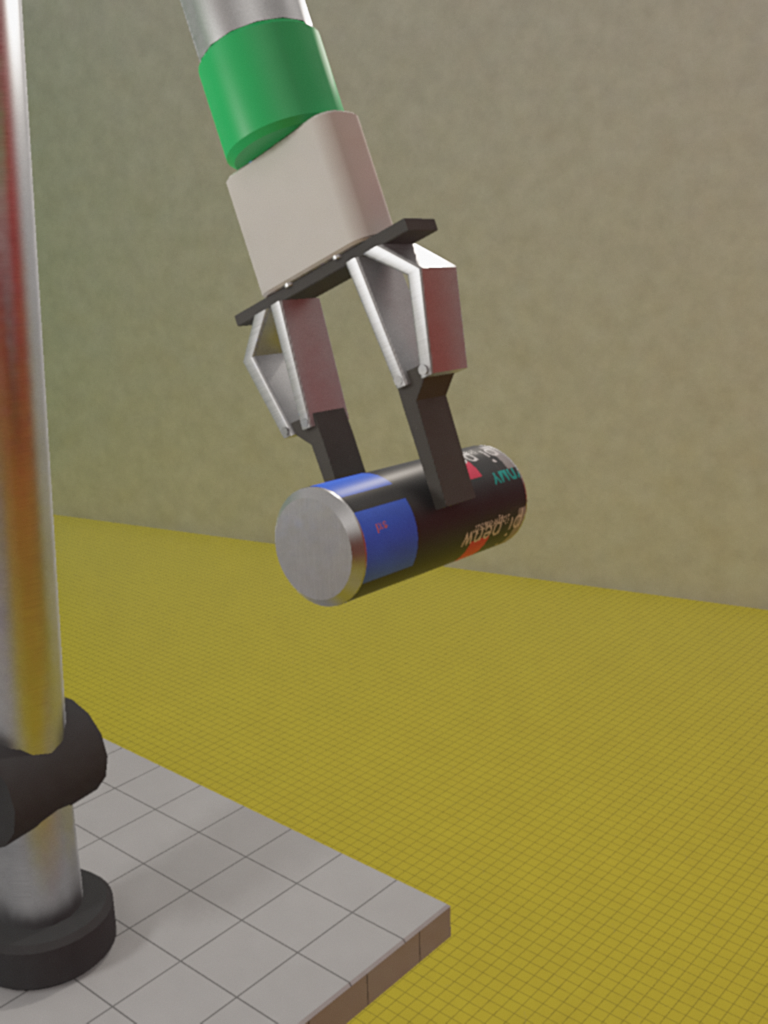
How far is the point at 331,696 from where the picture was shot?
3153mm

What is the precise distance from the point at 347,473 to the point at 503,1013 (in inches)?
65.37

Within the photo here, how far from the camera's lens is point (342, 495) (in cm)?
47.0

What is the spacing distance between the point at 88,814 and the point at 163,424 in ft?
12.44

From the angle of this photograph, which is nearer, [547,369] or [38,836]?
[38,836]

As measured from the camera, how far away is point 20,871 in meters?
0.73

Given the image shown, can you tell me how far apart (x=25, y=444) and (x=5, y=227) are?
0.12 meters

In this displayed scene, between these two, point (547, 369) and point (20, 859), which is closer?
point (20, 859)

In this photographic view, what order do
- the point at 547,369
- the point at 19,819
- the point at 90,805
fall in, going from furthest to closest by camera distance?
the point at 547,369 > the point at 90,805 > the point at 19,819

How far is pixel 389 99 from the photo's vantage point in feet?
12.56

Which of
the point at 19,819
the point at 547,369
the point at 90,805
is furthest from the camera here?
the point at 547,369

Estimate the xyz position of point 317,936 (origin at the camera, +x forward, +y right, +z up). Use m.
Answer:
(0.781, -0.047, -0.299)

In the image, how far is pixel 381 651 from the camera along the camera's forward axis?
11.326ft

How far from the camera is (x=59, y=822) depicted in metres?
0.73

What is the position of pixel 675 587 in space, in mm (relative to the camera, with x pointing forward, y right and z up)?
(3834, 1007, -261)

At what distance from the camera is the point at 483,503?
1.735 feet

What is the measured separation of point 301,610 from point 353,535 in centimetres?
337.0

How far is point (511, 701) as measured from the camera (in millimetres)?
3096

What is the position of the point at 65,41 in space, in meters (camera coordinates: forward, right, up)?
(4.344, -1.247, 1.842)

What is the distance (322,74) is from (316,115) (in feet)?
0.09

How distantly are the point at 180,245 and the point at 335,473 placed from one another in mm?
4030

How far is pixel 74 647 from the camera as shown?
353.8cm

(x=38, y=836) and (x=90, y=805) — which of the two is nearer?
(x=38, y=836)
